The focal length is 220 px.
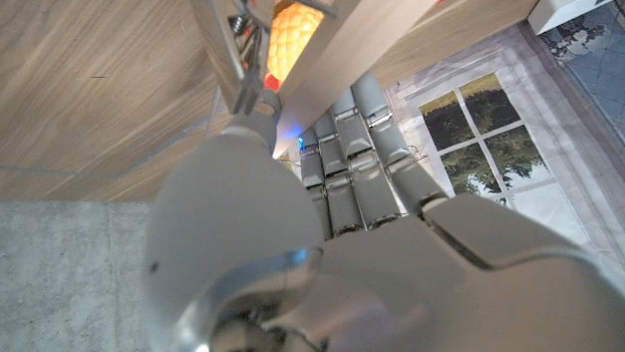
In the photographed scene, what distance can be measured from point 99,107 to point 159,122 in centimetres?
9.9

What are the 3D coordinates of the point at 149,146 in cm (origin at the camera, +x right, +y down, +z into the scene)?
(-41.0, -6.8, 54.5)

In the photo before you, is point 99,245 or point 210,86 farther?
point 99,245

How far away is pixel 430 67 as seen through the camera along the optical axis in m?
0.59

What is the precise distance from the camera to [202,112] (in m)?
0.48

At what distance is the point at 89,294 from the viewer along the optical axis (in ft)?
2.23

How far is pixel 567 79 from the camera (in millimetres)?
480

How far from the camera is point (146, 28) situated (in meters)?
0.29

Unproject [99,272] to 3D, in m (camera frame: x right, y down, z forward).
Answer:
(-0.717, 0.299, 0.717)

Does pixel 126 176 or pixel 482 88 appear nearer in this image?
pixel 482 88

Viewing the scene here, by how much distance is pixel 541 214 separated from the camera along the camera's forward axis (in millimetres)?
455

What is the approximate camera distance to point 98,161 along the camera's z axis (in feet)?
1.76

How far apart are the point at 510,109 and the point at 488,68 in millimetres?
104

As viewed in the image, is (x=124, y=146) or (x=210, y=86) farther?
(x=124, y=146)

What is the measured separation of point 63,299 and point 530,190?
123.2 centimetres

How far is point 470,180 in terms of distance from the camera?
1.674 ft

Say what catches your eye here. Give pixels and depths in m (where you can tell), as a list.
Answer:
- pineapple (290, 33): 0.299 m
- hanger (361, 42)

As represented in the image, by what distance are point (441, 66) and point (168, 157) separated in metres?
0.76
